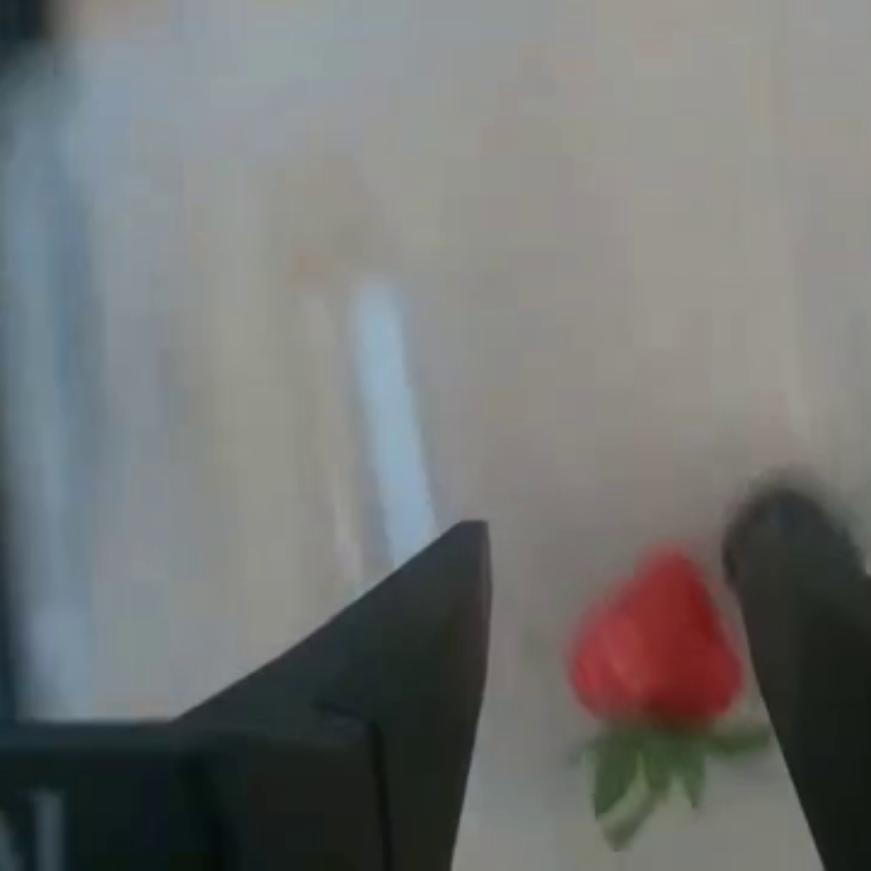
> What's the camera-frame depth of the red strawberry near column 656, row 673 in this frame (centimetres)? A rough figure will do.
From the viewpoint of this photo, the red strawberry near column 656, row 673 is 14 centimetres away.
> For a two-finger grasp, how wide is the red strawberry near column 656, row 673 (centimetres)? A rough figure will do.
The red strawberry near column 656, row 673 is roughly 3 centimetres across.
